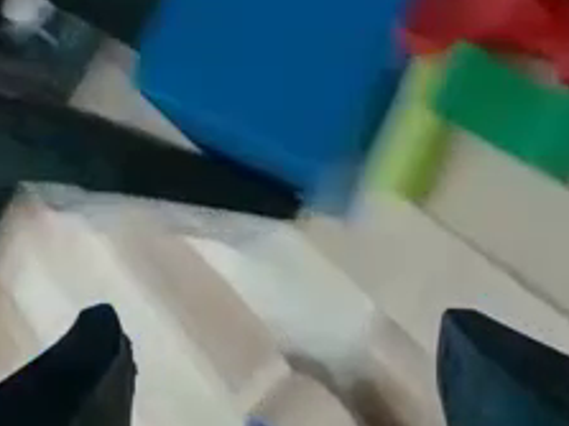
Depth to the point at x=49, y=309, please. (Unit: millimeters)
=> 515
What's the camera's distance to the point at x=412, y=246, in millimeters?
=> 364
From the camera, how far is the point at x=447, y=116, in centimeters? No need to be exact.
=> 35
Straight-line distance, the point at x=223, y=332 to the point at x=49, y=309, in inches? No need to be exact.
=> 6
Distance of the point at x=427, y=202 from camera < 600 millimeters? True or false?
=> true
